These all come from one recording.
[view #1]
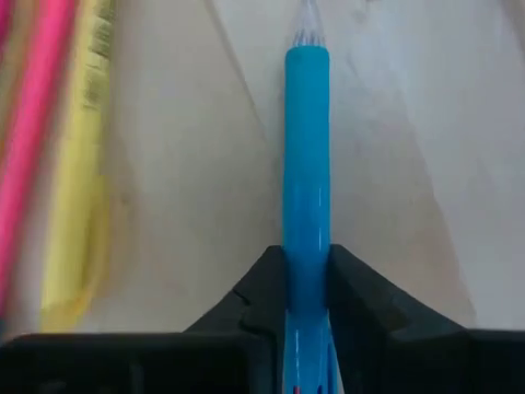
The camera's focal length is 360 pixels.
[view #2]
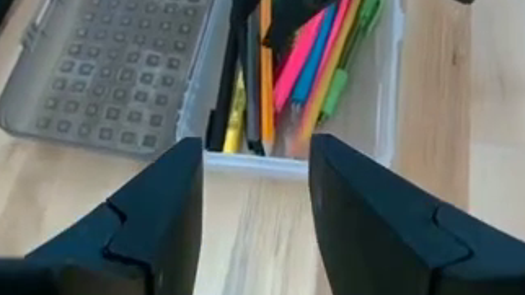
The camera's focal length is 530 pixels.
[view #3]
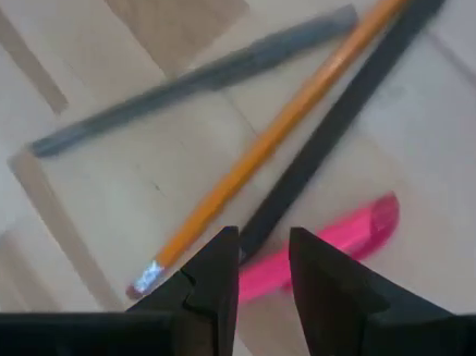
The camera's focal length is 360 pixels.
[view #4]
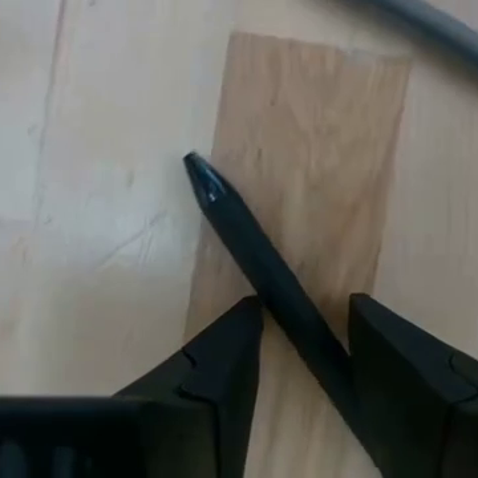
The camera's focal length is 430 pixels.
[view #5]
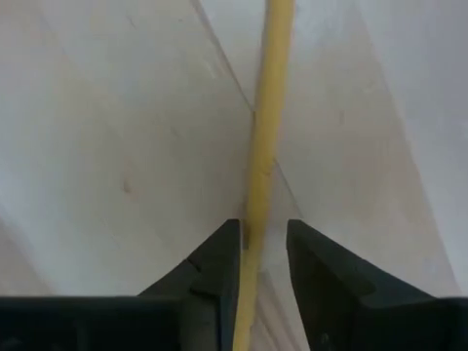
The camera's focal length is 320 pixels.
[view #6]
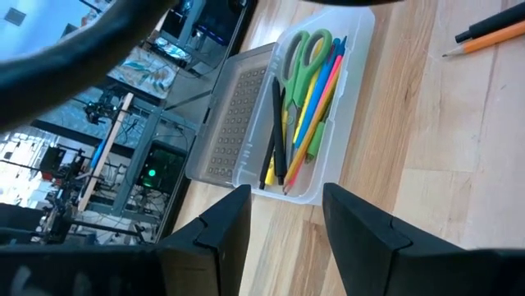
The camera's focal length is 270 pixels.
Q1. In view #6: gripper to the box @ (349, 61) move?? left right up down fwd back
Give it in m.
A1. 0.064 to the right, 0.050 up, 0.152 forward

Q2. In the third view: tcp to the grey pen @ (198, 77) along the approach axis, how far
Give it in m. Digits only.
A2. 0.061

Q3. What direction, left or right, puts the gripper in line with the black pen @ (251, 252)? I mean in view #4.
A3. left

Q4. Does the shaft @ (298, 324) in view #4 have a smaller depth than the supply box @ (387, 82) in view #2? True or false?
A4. True.

